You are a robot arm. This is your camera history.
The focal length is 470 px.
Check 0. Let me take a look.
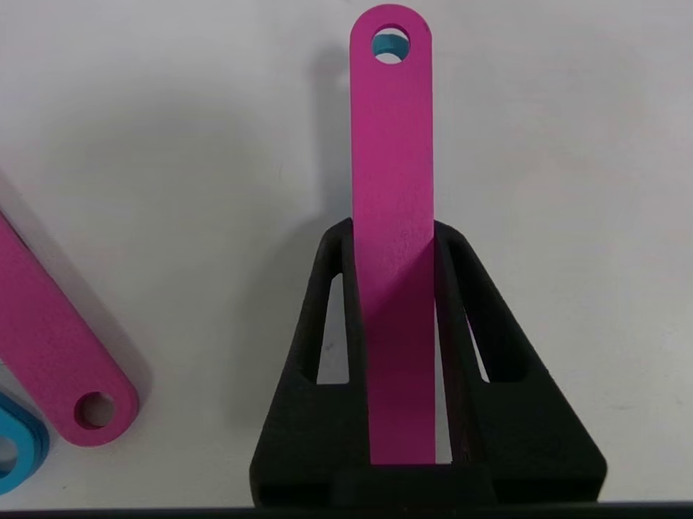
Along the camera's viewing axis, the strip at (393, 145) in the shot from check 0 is 11.0 centimetres out.
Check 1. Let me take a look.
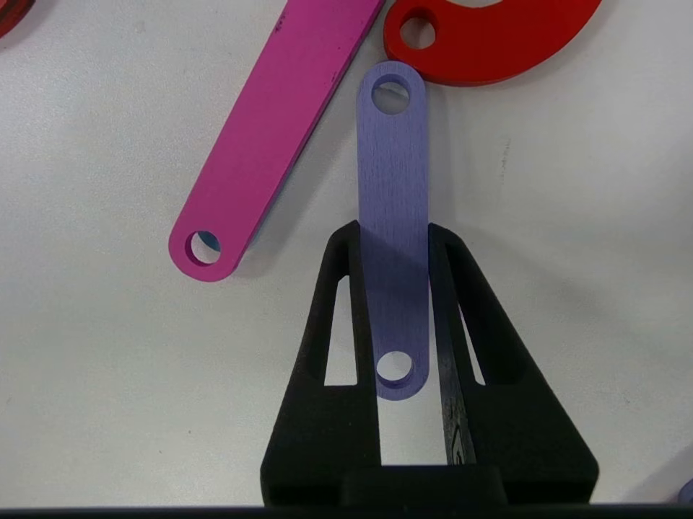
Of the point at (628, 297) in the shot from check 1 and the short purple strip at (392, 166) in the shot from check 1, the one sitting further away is the point at (628, 297) in the shot from check 1.
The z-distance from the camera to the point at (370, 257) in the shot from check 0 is 11.4 centimetres.
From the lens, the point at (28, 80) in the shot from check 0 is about 13.2 centimetres away.
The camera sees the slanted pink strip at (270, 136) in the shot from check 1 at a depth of 12.3 centimetres.
